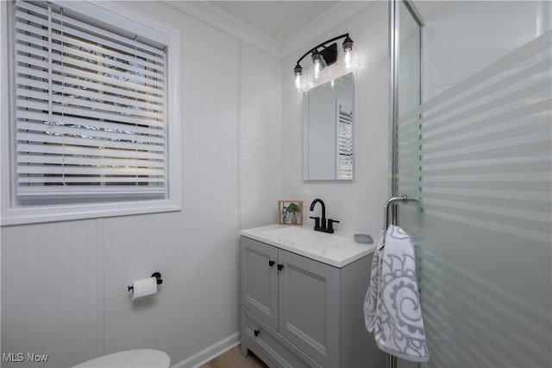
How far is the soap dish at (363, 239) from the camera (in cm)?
126.2
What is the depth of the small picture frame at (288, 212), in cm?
177.6
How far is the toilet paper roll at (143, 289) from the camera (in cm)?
118.9
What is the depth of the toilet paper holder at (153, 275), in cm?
127.8
